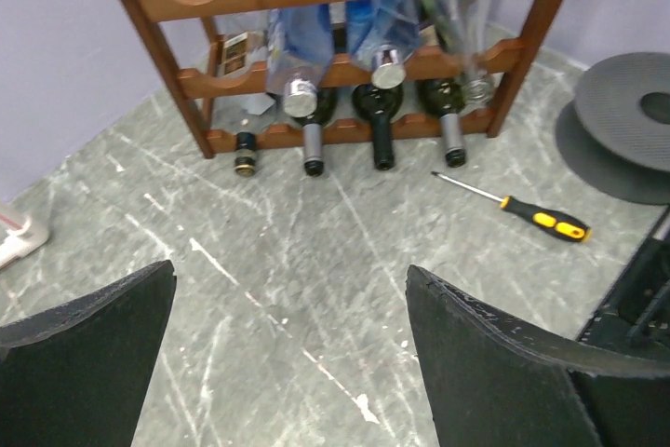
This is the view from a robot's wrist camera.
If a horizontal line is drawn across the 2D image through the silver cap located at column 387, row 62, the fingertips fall below it.
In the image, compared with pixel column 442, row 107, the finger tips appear lower.
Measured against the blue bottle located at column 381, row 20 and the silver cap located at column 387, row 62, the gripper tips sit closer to the silver cap.
